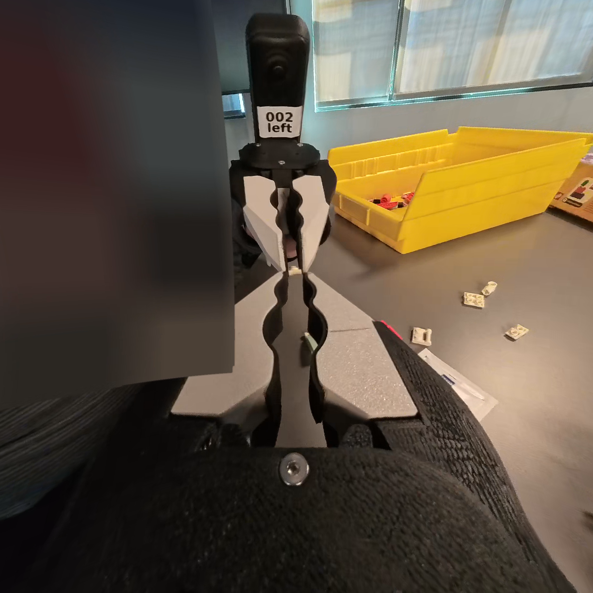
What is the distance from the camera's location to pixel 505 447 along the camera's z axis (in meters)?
0.15

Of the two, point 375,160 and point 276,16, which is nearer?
point 276,16

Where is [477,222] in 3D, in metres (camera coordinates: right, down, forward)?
(0.241, -0.099, 0.333)

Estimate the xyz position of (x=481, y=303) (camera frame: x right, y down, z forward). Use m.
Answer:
(0.176, 0.006, 0.236)

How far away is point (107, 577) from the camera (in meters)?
0.04

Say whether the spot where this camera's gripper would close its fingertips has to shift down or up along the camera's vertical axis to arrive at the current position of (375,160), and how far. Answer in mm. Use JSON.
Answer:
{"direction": "up", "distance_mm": 224}

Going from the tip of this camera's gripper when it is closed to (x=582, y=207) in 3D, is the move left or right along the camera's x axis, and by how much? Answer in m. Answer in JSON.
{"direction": "right", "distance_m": 0.393}

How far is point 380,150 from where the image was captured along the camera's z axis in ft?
1.41

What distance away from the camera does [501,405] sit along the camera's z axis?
16.5 cm

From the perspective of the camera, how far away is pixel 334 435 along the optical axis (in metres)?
0.16

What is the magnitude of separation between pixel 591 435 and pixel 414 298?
146 millimetres

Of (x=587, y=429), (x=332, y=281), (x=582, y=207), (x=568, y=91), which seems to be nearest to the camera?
(x=587, y=429)

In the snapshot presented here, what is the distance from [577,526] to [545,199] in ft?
1.35

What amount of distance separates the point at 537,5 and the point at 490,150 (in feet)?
9.10

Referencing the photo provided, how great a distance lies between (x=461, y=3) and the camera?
1.91 metres

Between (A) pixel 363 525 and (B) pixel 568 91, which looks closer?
(A) pixel 363 525

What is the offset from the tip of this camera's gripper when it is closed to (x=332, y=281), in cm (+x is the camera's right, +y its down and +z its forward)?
(4.2, -0.4, 13.8)

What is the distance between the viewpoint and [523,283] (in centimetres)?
25.9

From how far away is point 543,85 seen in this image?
205.5 centimetres

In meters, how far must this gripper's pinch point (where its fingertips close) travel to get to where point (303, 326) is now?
0.10

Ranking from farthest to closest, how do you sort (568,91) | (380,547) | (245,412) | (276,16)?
(568,91)
(276,16)
(245,412)
(380,547)

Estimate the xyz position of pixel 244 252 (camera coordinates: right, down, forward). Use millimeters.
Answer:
(-66, -56, 319)

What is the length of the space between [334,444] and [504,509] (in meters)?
0.12

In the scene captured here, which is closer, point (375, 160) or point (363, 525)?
point (363, 525)

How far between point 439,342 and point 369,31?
3.00 meters

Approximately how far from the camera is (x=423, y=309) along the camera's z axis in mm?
242

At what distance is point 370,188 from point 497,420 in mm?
406
